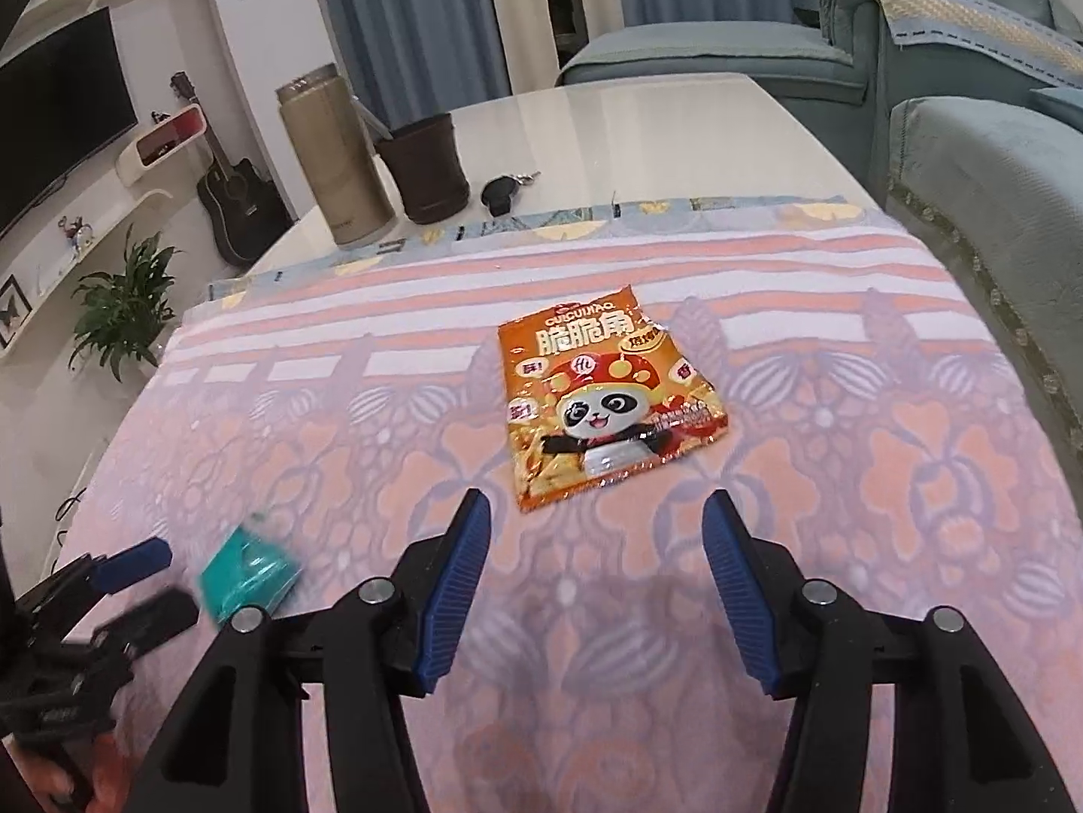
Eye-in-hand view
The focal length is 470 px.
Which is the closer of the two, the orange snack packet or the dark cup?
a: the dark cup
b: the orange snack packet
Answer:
b
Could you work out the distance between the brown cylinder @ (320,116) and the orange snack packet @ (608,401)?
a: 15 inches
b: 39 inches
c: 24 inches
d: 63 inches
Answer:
a
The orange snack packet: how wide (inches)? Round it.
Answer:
3 inches
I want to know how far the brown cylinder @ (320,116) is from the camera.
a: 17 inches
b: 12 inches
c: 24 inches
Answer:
b
